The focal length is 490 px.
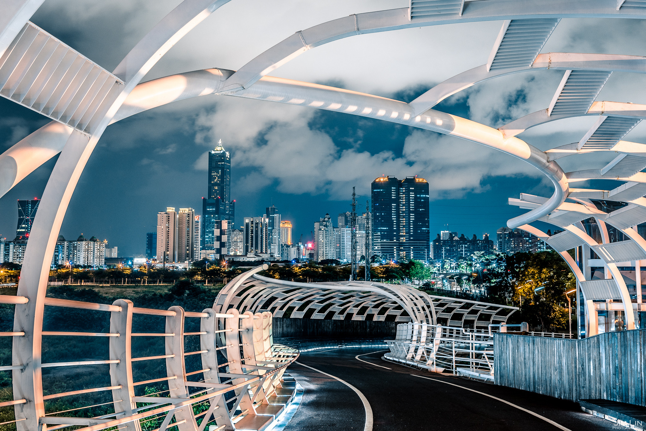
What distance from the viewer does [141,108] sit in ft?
19.4

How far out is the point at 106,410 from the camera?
33594mm

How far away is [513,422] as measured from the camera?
7453mm

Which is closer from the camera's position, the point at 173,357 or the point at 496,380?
the point at 173,357

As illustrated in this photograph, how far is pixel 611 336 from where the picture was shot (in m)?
8.80

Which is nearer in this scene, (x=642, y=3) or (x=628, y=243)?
(x=642, y=3)

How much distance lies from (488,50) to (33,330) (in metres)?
15.5

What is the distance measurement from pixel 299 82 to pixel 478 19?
9.54ft

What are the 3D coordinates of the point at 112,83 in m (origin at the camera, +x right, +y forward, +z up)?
(-1.96, 4.60, 1.23)

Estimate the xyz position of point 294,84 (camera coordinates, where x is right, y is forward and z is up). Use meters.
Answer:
(-0.46, 7.89, 2.10)

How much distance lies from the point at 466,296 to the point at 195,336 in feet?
142

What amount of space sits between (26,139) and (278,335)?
108ft

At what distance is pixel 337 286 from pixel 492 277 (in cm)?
3789

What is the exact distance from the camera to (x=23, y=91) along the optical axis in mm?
4074

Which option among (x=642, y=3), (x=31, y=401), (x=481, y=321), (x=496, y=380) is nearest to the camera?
(x=31, y=401)

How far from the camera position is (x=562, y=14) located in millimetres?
6469

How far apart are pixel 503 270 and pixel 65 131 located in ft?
173

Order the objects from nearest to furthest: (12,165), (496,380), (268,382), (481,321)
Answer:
(12,165), (268,382), (496,380), (481,321)

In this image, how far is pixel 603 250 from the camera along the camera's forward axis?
22.0m

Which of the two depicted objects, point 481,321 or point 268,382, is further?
point 481,321

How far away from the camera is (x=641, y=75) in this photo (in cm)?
1180

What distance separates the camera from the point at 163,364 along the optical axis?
4609 centimetres

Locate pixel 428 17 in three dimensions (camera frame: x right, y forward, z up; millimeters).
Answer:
(1377, 6426, 2584)
